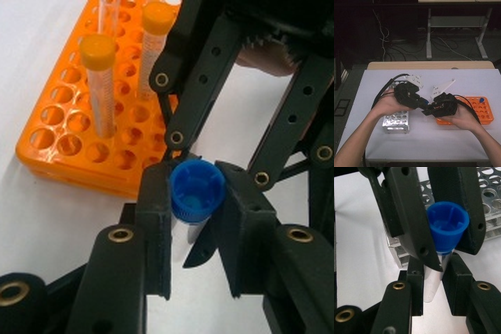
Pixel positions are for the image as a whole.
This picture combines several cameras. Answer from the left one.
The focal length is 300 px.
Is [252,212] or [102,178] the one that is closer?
[252,212]

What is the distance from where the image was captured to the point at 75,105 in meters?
0.253

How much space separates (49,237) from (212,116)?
0.201 metres

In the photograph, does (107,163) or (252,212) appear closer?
(252,212)

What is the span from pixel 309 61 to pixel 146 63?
0.493 feet

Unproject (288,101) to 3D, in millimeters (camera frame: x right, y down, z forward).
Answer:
(41, -22, 101)

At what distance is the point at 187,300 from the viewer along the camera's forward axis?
0.246 metres

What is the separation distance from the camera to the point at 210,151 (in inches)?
12.16

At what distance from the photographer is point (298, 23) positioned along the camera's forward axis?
9.2cm

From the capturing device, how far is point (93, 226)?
0.262 meters

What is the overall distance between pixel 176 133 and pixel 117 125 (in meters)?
0.136

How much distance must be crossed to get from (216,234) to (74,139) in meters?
0.180

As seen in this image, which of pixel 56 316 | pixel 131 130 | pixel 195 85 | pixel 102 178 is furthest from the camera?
pixel 131 130

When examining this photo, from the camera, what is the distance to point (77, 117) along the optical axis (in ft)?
0.824

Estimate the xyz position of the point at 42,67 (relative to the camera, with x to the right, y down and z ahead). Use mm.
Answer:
(-136, -108, 326)

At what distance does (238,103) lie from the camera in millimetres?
339

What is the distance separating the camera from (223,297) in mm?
250
